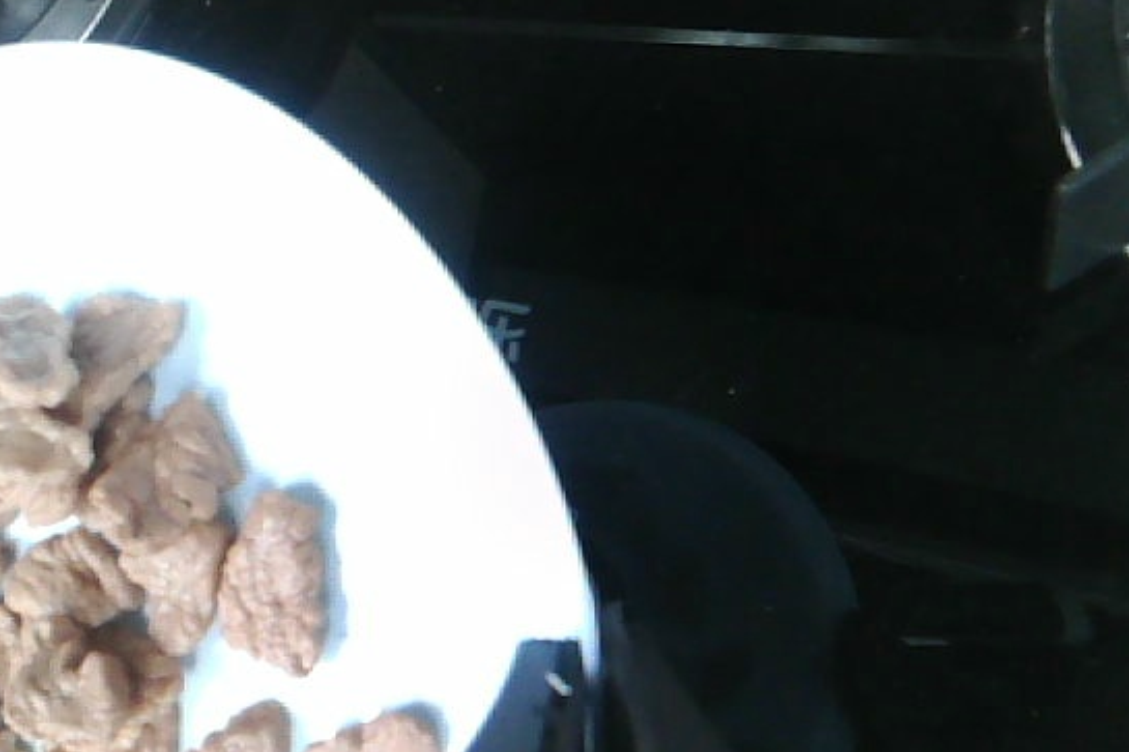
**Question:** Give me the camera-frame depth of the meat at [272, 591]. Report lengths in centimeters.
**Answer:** Roughly 14.4 centimeters.

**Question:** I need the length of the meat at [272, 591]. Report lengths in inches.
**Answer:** Roughly 1.0 inches.

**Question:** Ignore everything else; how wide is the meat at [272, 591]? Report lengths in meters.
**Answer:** Roughly 0.015 meters.

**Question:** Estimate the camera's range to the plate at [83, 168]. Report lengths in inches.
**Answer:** Roughly 5.6 inches.

